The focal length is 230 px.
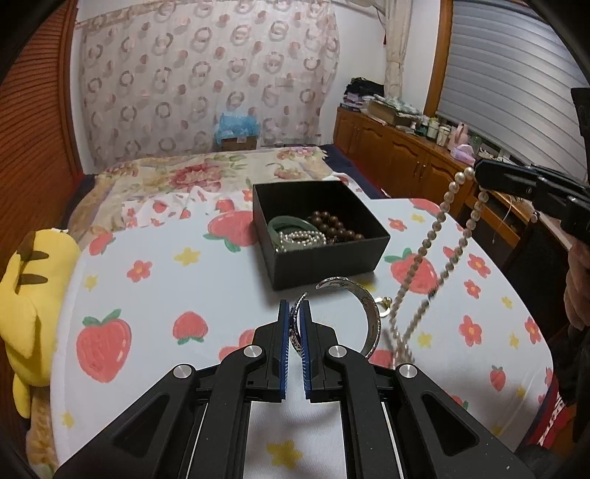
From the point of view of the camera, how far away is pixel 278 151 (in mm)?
1269

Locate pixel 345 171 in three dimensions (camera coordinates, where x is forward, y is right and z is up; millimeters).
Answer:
(1166, 277, 431)

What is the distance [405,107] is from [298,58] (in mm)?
1003

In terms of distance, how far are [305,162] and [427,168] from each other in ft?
2.636

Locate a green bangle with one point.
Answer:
[286,224]

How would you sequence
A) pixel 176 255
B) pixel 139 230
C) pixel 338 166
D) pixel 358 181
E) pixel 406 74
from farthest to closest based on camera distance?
pixel 406 74, pixel 338 166, pixel 358 181, pixel 139 230, pixel 176 255

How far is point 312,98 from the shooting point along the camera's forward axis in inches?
68.93

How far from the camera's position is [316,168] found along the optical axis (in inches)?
46.19

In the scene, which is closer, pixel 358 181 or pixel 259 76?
pixel 358 181

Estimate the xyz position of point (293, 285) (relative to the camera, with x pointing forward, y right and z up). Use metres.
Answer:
(0.236, -0.002, -0.036)

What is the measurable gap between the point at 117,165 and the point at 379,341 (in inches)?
56.81

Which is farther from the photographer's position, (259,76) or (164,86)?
(259,76)

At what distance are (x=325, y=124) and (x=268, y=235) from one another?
221.7 cm

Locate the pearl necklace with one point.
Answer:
(431, 235)

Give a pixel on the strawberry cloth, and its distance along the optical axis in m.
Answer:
[184,265], 0.245 m

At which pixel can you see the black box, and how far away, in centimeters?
(321, 236), 28.2 centimeters

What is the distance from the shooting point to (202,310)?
0.207 meters

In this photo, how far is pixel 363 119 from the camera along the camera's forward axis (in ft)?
5.456

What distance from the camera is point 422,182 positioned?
1.300 metres

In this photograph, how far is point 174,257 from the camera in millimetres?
251

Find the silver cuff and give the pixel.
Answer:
[360,313]

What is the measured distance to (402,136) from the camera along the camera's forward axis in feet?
4.416
